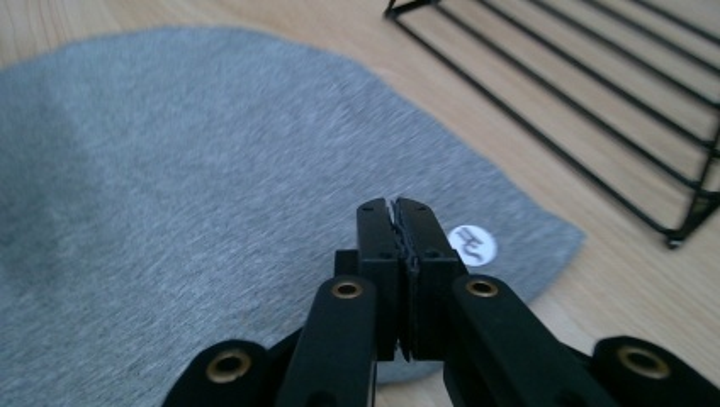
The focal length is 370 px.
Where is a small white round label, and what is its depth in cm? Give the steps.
Location: (471, 245)
Opposite edges: (461, 226), (488, 263)
Size in pixels = sqrt((488 - 461)^2 + (263 - 226)^2) = 46 px
True size ≈ 1.7 cm
Distance = focal length * true size / size in pixels = 370 * 1.7 / 46 = 13.7 cm
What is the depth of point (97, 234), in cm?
14.0
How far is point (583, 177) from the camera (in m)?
0.165
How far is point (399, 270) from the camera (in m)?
0.082
